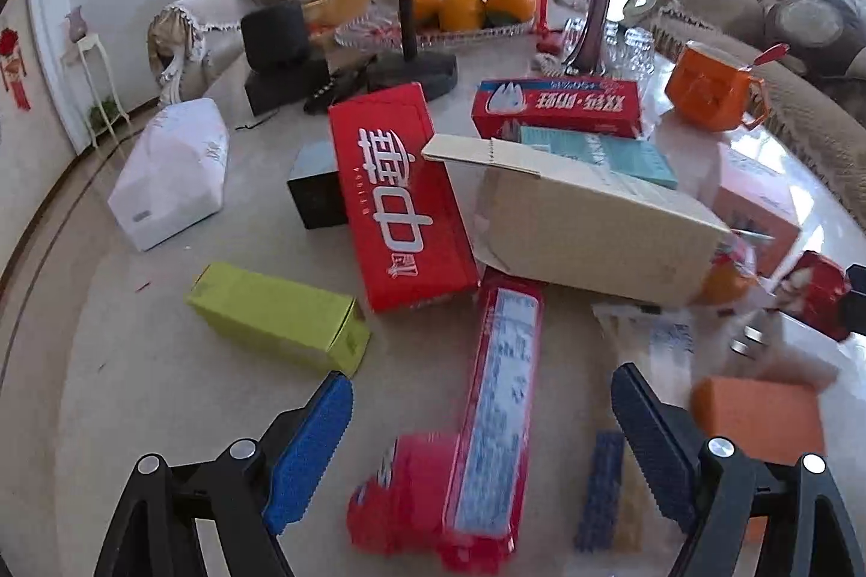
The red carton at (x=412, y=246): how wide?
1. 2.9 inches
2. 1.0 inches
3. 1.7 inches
3.
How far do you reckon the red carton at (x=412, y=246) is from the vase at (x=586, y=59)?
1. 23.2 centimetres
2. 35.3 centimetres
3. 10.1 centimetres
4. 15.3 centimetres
2.
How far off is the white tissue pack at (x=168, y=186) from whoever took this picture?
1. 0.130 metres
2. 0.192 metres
2.
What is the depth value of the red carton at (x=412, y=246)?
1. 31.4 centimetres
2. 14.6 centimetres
2.
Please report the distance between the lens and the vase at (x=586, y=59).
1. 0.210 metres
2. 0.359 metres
2.
